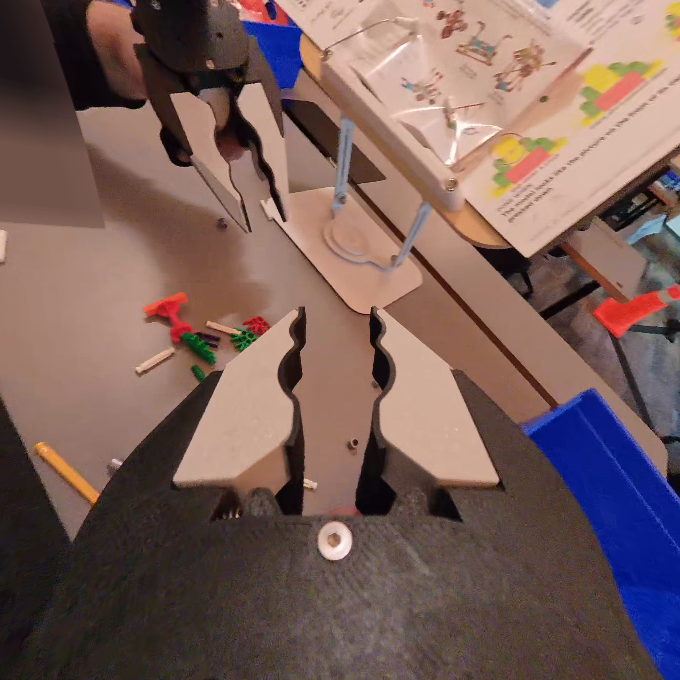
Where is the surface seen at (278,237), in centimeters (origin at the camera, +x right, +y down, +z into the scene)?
(-8.3, -13.9, 39.4)

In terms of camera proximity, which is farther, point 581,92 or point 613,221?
point 613,221

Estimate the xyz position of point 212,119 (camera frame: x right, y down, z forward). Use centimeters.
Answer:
(-9.6, -16.7, 22.1)

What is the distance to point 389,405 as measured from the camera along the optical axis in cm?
8.1

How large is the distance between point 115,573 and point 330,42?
1.459 ft

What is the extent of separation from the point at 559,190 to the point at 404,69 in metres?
0.187

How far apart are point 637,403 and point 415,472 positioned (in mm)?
3092

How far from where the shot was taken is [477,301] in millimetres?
500

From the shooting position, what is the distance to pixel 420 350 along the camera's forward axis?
0.103 m

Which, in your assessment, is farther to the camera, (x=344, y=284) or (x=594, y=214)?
(x=344, y=284)

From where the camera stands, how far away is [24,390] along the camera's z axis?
8.44 inches

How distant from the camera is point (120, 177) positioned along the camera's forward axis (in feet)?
1.119

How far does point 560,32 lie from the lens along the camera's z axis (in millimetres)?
242

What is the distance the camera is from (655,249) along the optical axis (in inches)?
178.25

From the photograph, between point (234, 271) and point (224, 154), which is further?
point (234, 271)

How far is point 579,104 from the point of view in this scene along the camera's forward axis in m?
0.250

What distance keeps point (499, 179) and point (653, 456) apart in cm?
53.4
